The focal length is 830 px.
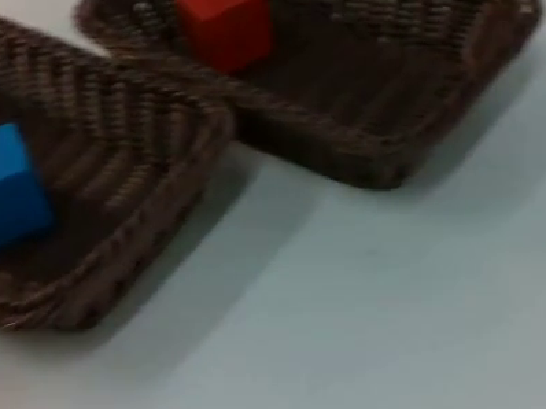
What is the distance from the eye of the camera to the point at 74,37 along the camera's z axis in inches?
27.86

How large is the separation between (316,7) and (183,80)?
17.1 centimetres

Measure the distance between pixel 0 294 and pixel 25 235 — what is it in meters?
0.090

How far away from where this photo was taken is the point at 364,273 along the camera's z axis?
0.498 m

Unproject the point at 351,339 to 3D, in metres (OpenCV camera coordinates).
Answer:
(0.044, 0.076, 0.466)

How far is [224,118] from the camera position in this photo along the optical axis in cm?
51.1

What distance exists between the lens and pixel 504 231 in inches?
20.01

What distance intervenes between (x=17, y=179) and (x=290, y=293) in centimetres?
17.3

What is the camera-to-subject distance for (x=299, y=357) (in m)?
0.461

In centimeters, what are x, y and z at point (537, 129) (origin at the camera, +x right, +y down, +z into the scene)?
(18.1, -5.1, 56.9)

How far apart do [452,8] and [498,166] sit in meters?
0.126

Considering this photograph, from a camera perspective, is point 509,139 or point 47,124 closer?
point 509,139

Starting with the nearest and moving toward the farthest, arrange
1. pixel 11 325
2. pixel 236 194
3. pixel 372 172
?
1. pixel 11 325
2. pixel 372 172
3. pixel 236 194

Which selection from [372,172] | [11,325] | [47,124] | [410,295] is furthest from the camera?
[47,124]

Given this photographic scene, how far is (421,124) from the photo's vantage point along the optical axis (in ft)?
1.609

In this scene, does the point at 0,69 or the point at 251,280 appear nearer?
the point at 251,280

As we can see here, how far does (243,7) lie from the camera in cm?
59.9

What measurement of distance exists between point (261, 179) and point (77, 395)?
7.41 inches

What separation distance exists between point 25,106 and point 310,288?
267 millimetres

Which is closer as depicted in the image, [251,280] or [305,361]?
[305,361]

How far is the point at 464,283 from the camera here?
1.586ft

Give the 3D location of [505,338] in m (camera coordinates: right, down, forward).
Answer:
(0.129, 0.074, 0.453)

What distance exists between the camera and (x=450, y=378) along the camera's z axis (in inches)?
17.31
